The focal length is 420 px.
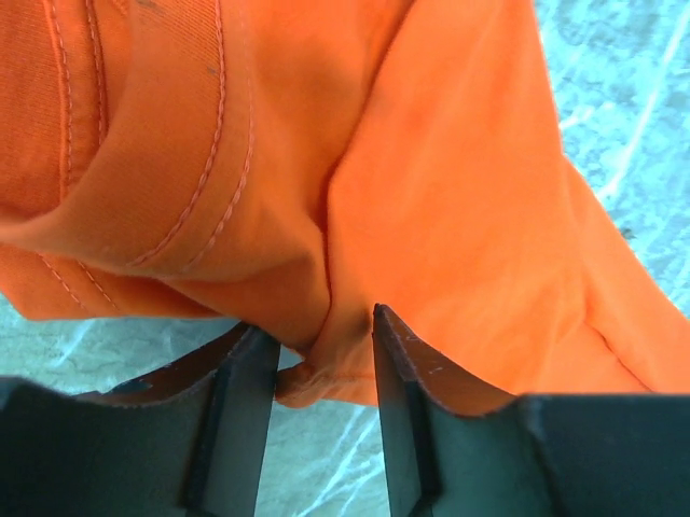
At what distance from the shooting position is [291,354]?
16.7 cm

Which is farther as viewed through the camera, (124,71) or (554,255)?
(554,255)

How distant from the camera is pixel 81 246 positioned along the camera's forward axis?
0.300ft

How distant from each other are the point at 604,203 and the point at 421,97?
15.7 cm

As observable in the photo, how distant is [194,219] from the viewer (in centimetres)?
9.6

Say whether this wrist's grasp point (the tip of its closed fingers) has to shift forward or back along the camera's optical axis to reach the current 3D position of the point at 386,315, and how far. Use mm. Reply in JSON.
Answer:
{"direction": "back", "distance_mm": 20}

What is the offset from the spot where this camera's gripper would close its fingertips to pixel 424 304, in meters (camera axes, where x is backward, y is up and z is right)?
(-0.028, 0.000, 0.040)

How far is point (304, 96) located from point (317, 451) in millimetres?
167

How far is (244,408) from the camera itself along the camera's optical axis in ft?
0.32

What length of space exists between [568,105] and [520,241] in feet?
0.24

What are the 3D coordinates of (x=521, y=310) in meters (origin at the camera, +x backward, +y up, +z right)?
(-0.204, -0.024, 0.086)

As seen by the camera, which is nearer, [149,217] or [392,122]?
[149,217]

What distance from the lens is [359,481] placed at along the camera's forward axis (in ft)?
0.76

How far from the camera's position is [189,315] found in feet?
0.45

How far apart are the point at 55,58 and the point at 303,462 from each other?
0.622ft

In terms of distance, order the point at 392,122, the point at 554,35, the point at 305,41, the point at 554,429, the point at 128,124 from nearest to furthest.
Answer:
1. the point at 554,429
2. the point at 128,124
3. the point at 305,41
4. the point at 392,122
5. the point at 554,35

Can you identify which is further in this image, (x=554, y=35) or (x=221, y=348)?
(x=554, y=35)

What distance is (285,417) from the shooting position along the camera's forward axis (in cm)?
19.3

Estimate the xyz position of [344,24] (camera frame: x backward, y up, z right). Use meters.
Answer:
(-0.123, 0.070, 0.000)

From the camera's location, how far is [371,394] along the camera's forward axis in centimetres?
18.6

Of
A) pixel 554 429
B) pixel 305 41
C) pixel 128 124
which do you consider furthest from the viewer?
pixel 305 41

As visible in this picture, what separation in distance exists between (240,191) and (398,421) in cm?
6.3

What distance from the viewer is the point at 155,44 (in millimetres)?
90

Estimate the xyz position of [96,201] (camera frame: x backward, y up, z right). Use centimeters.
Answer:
(-8.9, 1.3, -5.2)

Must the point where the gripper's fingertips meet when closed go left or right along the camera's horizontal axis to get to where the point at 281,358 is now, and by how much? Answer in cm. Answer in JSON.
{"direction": "left", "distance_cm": 1.8}

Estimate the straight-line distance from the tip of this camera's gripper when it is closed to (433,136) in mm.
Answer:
73

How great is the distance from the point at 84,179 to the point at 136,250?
18 millimetres
